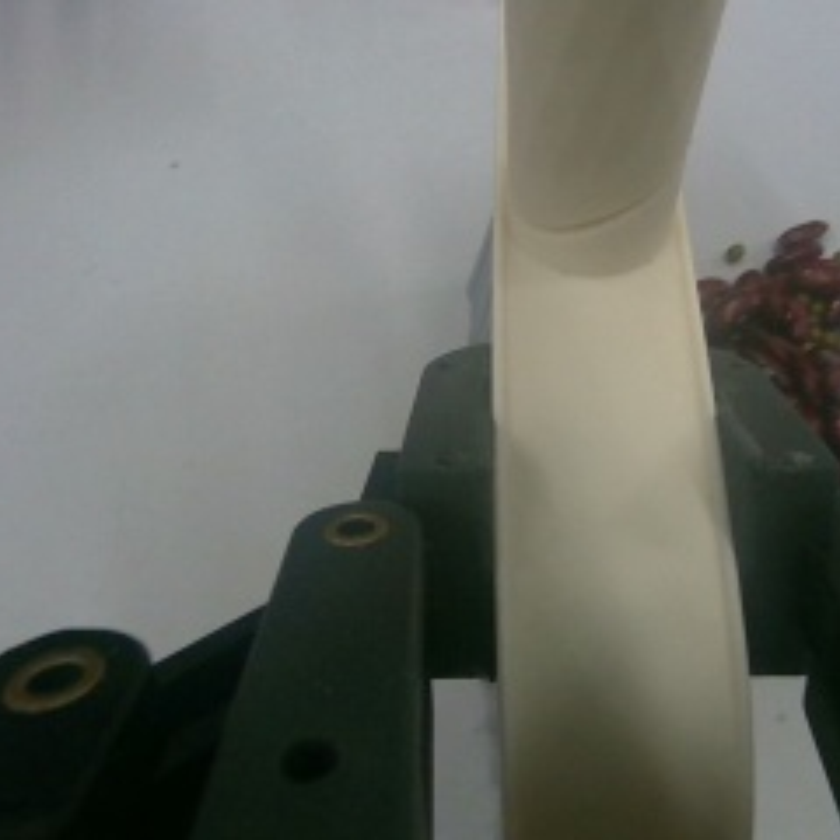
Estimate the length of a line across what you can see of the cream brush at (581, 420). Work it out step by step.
True span: about 2.5 cm
Edges: (495, 423), (712, 417)
Span in the image = sqrt((712 - 495)^2 + (423 - 417)^2) = 217 px
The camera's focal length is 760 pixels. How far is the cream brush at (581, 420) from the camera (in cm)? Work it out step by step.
Distance from the camera = focal length * true span / span in the image = 760 * 2.5 / 217 = 8.8 cm
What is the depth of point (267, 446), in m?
0.188
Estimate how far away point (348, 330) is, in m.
0.204
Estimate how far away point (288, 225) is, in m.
0.225
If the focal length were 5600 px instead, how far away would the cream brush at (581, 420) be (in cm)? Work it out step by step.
Distance from the camera = focal length * true span / span in the image = 5600 * 2.5 / 217 = 64.5 cm
